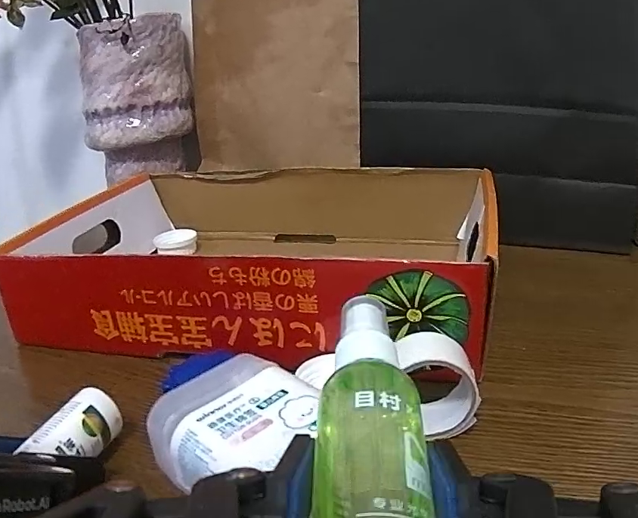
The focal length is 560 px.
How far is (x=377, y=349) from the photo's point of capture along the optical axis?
0.17m

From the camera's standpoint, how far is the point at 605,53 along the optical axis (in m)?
0.42

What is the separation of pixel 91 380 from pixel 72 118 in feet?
1.92

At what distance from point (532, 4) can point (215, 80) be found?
355 mm

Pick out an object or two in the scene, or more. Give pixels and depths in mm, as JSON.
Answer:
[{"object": "green spray bottle", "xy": [377, 452], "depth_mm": 124}]

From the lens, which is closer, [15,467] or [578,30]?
[15,467]

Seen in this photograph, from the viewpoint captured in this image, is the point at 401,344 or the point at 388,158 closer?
the point at 401,344

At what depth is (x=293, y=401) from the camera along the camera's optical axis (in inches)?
8.49

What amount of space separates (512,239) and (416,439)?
0.40 m

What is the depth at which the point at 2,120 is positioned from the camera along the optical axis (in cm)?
82.6

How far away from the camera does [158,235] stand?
1.755 feet

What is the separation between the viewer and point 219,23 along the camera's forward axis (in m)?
0.60

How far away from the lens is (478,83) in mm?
469

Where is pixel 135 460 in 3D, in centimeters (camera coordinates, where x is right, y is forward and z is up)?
(-9.1, 25.0, -9.5)

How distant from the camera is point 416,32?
47.3cm

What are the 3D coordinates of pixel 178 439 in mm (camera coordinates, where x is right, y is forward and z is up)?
(-55, 203, -67)

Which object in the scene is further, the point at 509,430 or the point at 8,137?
the point at 8,137

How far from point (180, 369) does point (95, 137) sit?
1.353 feet
